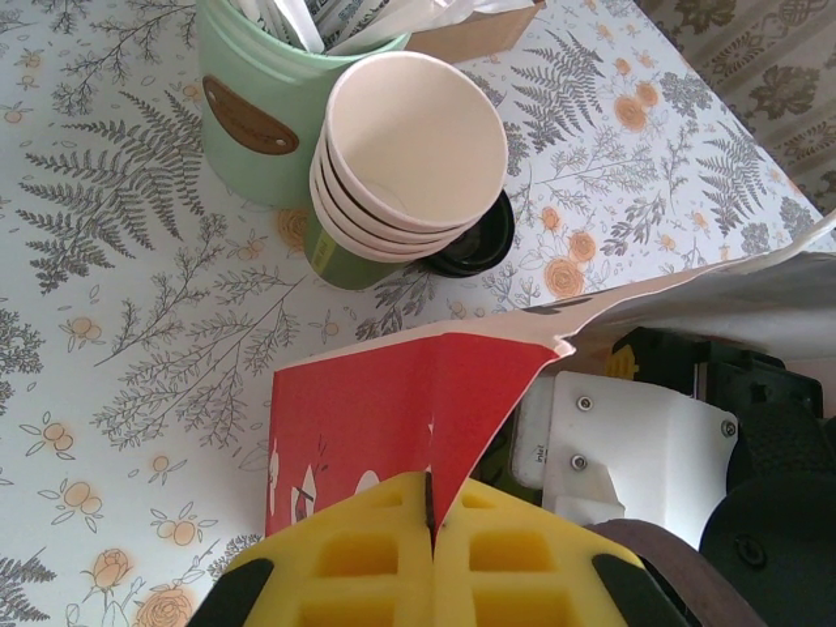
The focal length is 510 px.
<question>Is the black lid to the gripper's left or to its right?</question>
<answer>right</answer>
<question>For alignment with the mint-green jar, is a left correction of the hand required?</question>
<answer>yes</answer>
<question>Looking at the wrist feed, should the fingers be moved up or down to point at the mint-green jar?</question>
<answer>up</answer>
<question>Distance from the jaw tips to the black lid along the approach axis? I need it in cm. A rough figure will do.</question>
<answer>30 centimeters</answer>
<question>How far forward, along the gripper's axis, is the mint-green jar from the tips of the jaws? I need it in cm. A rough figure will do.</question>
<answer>19 centimeters</answer>
